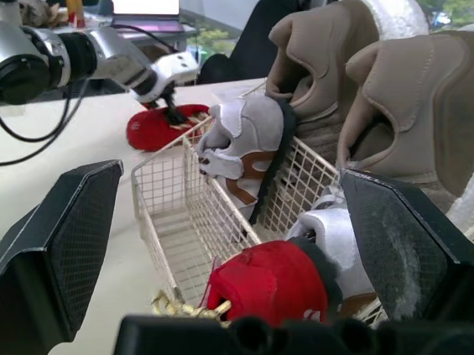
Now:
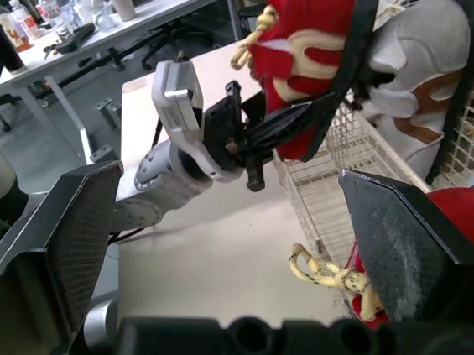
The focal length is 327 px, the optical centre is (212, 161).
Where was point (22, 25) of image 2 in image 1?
out of view
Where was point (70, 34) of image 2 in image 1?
out of view
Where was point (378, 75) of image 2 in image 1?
[222, 143]
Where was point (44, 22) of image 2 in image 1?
out of view
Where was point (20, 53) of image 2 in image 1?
out of view
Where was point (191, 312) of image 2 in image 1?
hidden
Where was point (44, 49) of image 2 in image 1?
out of view
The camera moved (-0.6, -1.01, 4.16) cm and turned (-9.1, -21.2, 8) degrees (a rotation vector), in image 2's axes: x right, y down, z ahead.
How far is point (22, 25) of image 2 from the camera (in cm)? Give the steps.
Match in image 1: out of view, so can't triangulate
Depth ~ 130.8 cm
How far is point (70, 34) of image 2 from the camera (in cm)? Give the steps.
Match in image 1: out of view, so can't triangulate
Depth ~ 119.0 cm
